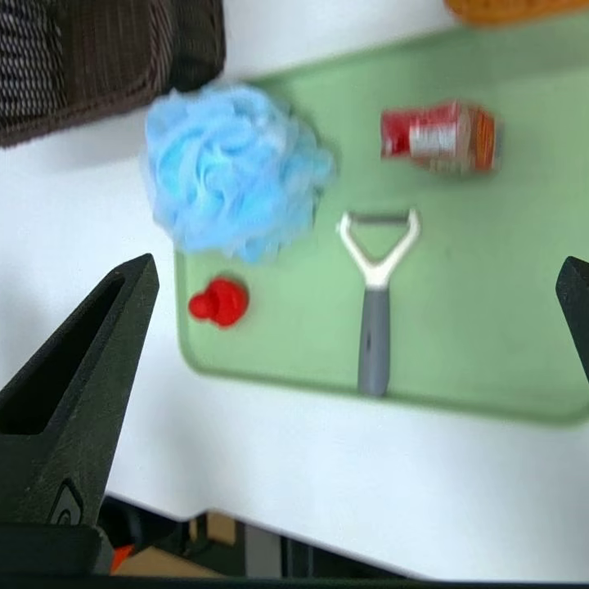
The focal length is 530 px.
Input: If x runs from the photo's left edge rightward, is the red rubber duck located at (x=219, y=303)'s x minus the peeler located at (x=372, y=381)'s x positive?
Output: No
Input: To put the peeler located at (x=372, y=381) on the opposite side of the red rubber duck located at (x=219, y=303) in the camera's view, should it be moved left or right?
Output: Left
